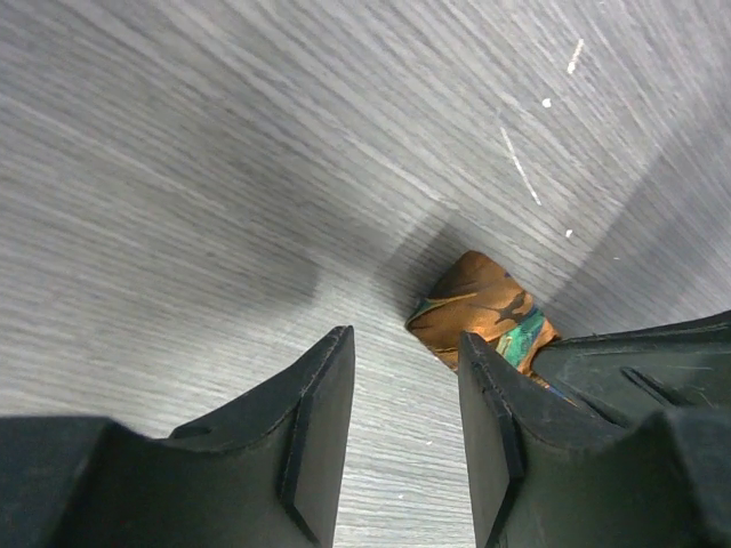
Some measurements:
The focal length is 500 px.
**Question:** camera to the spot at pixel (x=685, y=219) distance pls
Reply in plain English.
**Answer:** As far as I can tell, the spot at pixel (x=685, y=219) is 0.220 m from the camera.

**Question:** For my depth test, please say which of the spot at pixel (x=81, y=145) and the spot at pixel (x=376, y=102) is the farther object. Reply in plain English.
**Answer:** Measured from the camera, the farther of the spot at pixel (x=81, y=145) and the spot at pixel (x=376, y=102) is the spot at pixel (x=376, y=102).

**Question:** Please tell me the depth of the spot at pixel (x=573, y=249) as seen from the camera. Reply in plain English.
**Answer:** The range from the camera to the spot at pixel (x=573, y=249) is 0.198 m.

